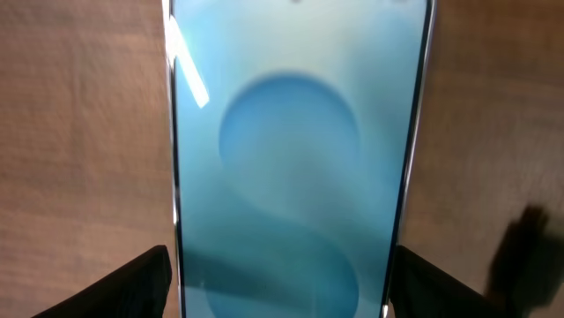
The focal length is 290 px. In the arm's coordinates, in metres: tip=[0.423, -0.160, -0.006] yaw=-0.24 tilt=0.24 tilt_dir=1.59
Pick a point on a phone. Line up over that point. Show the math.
Phone: at (296, 71)
Going straight down, the gripper lands at: (279, 261)
Error right in the image: about 0.005 m
Error up in the image: about 0.060 m
Image right, in the arm's axes = (cos(yaw), sin(yaw)) = (cos(-0.24), sin(-0.24)) = (0.971, -0.238)
Image up, in the arm's axes = (-sin(yaw), cos(yaw)) = (0.238, 0.971)
Move = error right * image right + error up * image up = 0.005 * (0.971, -0.238) + 0.060 * (0.238, 0.971) = (0.019, 0.057) m
Goal = tip + move = (0.423, -0.160) + (0.019, 0.057) = (0.442, -0.103) m
Length of the move = sqrt(0.019^2 + 0.057^2) = 0.060 m
Lined up already (within 0.02 m)? 0.060 >= 0.02, so no
